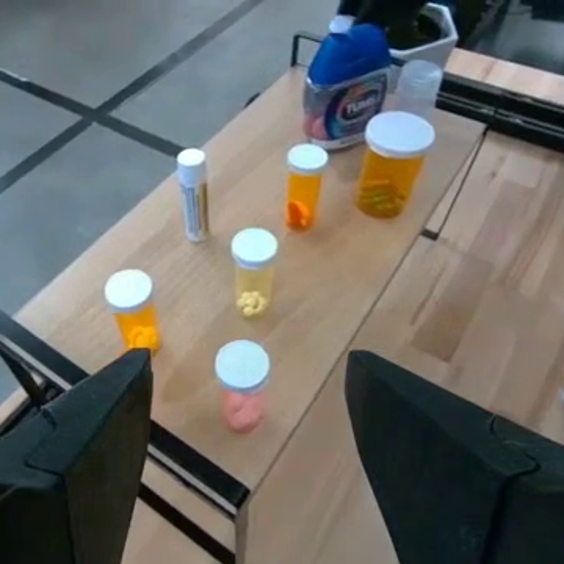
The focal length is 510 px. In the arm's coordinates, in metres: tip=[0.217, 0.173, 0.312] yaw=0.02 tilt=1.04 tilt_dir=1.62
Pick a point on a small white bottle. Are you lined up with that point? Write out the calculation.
Small white bottle: at (190, 159)
Spot straight below the gripper: below the image
Gap right in the image ≈ -0.031 m
Gap up in the image ≈ 0.218 m
Image right, in the arm's axes = (cos(yaw), sin(yaw)) = (cos(0.02), sin(0.02)) = (1.000, 0.020)
Image up, in the arm's axes = (-sin(yaw), cos(yaw)) = (-0.020, 1.000)
Move = gap right × image right + gap up × image up = -0.031 × (1.000, 0.020) + 0.218 × (-0.020, 1.000) = (-0.035, 0.217) m
New position = tip + move = (0.217, 0.173) + (-0.035, 0.217) = (0.182, 0.390) m
Distance to move = √((-0.035)² + 0.217²) = 0.220 m
Lined up (within 0.02 m)? 0.220 ≥ 0.02, so no
